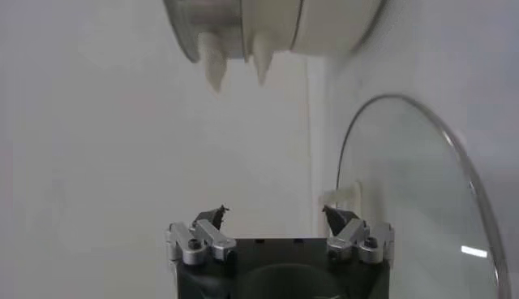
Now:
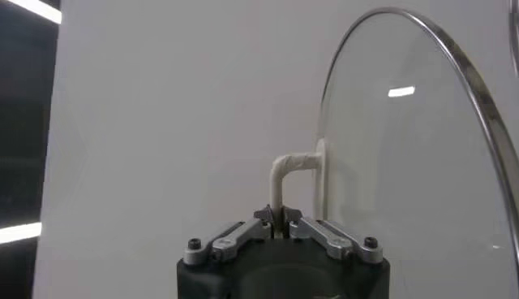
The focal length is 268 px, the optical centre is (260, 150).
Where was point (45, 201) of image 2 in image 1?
out of view
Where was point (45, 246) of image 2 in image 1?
out of view
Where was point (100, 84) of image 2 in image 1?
out of view
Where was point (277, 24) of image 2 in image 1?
out of view
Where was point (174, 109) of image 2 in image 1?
out of view
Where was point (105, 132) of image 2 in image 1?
out of view
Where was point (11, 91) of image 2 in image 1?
out of view
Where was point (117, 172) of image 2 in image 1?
out of view
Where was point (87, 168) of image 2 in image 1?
out of view
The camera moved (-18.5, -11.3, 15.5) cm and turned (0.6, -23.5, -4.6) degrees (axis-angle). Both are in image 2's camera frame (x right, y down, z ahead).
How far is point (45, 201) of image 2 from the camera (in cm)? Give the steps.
Match in image 1: out of view, so can't triangulate
Depth: about 69.7 cm
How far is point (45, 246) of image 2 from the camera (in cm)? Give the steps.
Match in image 1: out of view, so can't triangulate
Depth: about 68.4 cm
